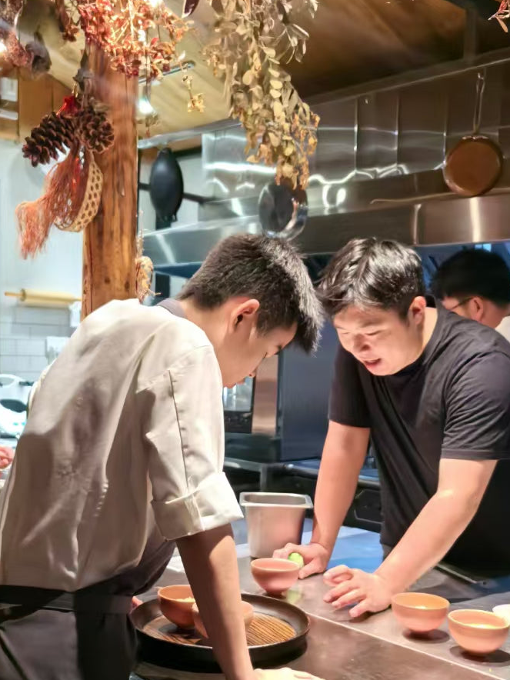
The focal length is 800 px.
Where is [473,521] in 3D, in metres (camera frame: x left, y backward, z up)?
(-0.69, -2.51, -0.57)

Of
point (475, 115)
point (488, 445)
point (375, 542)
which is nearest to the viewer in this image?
point (488, 445)

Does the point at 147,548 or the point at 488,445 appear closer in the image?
the point at 147,548

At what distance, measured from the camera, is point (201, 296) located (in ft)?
4.98

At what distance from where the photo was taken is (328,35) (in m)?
4.85

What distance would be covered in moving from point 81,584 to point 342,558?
158 centimetres

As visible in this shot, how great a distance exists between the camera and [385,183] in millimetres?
4299

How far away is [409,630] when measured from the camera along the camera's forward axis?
172 cm

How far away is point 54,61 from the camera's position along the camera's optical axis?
6172mm

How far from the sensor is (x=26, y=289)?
257 inches

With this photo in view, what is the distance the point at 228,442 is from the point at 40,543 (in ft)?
12.9

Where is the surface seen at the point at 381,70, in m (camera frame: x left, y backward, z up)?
(-0.75, -4.95, 1.60)

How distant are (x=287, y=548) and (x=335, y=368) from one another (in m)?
0.66

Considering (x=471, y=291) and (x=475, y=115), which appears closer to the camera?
(x=471, y=291)

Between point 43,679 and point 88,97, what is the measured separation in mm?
1686

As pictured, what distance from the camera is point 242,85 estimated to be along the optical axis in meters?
2.09

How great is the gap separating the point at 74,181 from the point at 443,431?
1308mm

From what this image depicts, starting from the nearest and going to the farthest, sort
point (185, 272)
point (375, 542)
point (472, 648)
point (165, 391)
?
1. point (165, 391)
2. point (472, 648)
3. point (375, 542)
4. point (185, 272)

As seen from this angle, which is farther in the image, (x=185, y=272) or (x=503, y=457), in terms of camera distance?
(x=185, y=272)

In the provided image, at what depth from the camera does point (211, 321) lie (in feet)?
4.92

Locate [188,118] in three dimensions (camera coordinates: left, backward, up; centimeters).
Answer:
(50, -614, 165)

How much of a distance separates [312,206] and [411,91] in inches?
31.7

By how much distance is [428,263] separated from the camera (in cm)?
470
